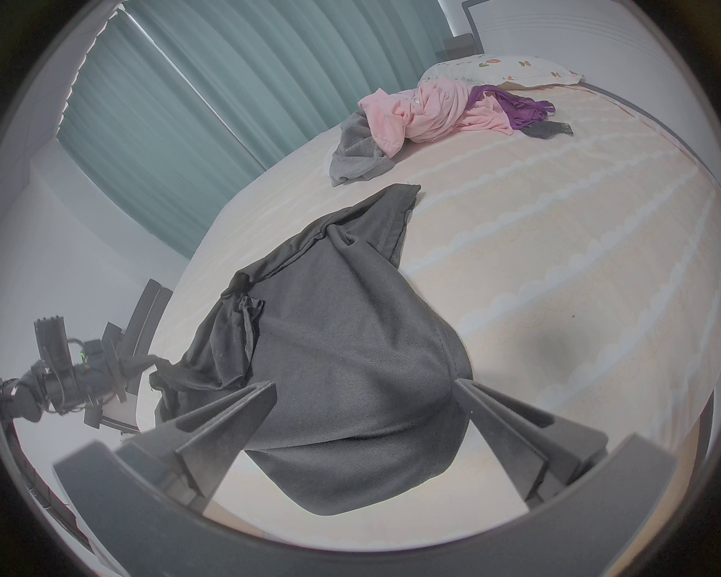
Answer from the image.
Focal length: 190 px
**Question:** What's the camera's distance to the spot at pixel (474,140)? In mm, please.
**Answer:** Depth: 257 mm.

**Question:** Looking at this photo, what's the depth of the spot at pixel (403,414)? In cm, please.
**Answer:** Its depth is about 11.8 cm.

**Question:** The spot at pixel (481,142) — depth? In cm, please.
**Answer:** Approximately 24.7 cm.

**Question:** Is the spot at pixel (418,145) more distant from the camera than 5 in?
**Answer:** Yes

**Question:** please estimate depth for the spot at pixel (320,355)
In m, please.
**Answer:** The camera is 0.181 m from the spot at pixel (320,355).

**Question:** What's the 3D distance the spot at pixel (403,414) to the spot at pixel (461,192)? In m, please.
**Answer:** Best guess: 0.243 m.

